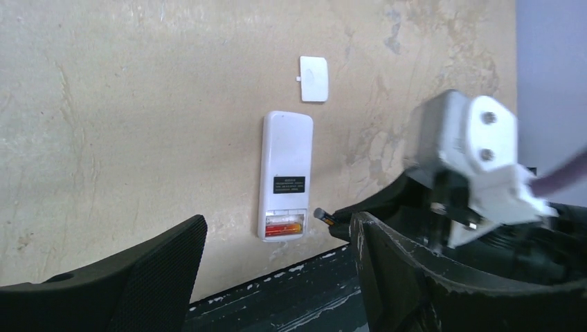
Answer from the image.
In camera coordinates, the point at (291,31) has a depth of 316 mm.
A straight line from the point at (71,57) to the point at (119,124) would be 57 mm long.
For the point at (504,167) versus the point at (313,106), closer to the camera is the point at (504,167).
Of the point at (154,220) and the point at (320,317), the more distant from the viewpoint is the point at (320,317).
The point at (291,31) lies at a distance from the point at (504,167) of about 268 mm.
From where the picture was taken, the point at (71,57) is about 220 mm away.
